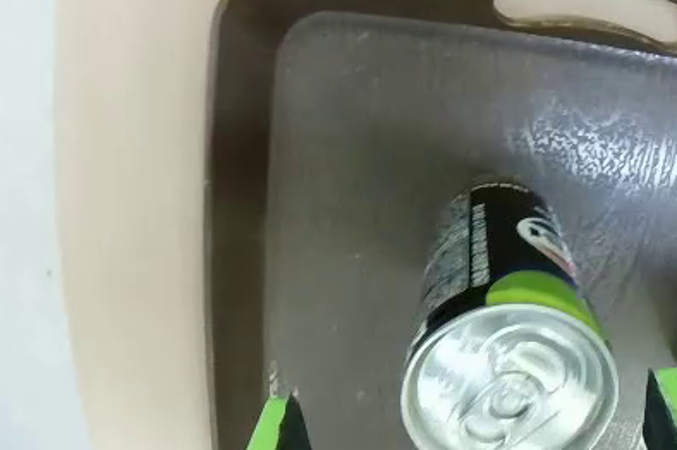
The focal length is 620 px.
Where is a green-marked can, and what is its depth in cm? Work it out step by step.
Position in the image: (507, 383)
Endpoints: (422, 317), (611, 359)
Size in pixels = √((611 − 422)² + (359 − 317)²) = 194 px
Physical size ≈ 4.6 cm
Depth = focal length × physical size ÷ size in pixels = 620 × 4.6 ÷ 194 = 14.7 cm
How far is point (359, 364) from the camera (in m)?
0.28
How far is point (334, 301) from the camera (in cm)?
27.1
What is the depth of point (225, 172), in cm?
23.8
